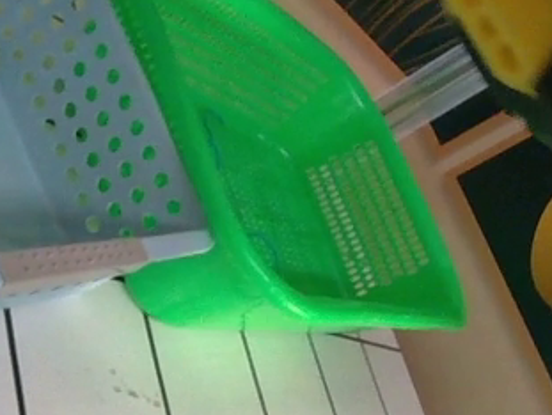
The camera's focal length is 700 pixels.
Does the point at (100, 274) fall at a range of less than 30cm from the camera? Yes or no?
Yes.

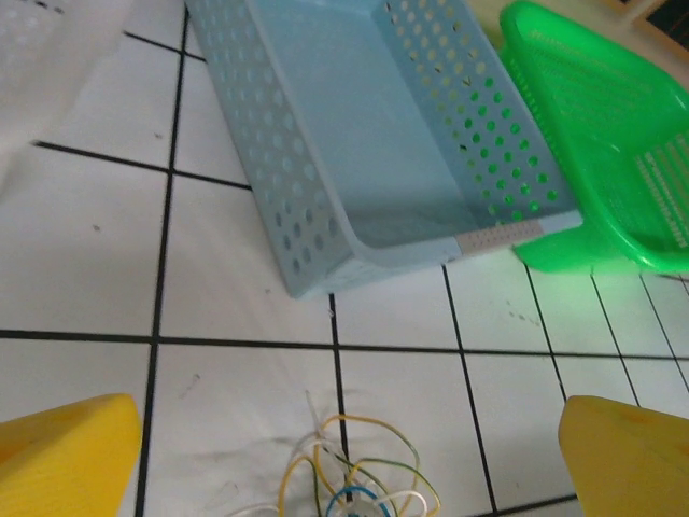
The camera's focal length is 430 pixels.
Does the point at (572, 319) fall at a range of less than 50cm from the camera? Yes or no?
Yes.

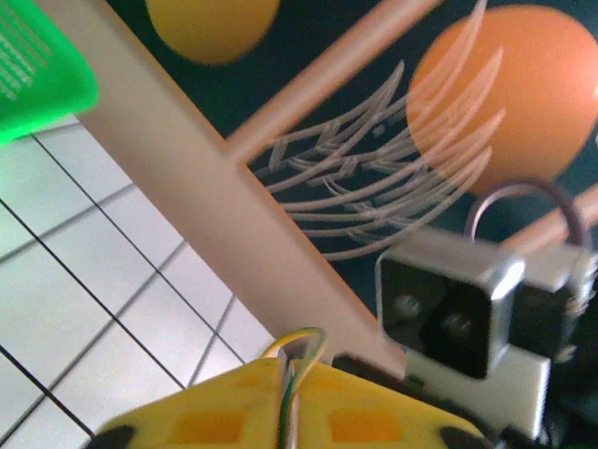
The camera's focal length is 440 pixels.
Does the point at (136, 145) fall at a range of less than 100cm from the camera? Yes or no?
Yes.

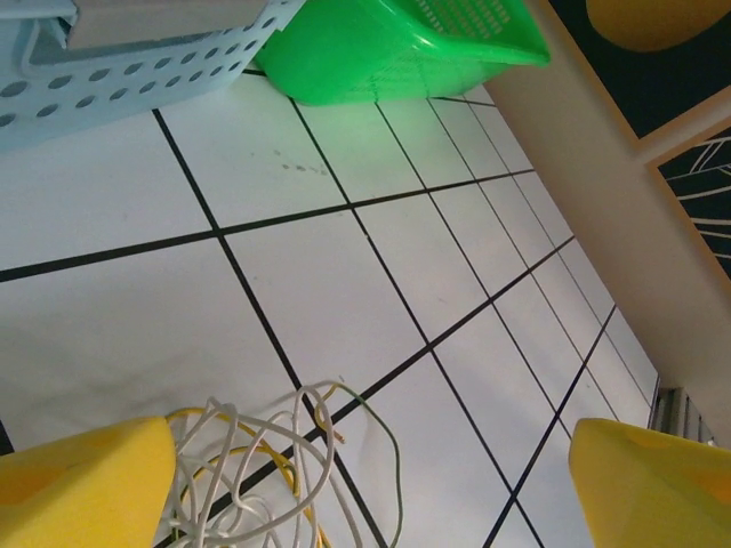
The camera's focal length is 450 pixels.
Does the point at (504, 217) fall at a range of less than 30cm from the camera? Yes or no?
No.

